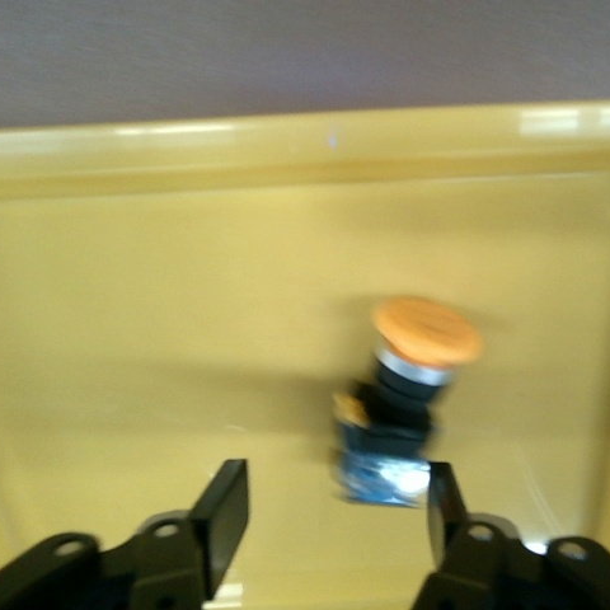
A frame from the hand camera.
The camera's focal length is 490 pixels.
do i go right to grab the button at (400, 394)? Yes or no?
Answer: Yes.
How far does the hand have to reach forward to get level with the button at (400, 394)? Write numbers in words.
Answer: Two centimetres.
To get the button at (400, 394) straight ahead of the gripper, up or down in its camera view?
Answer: Up.
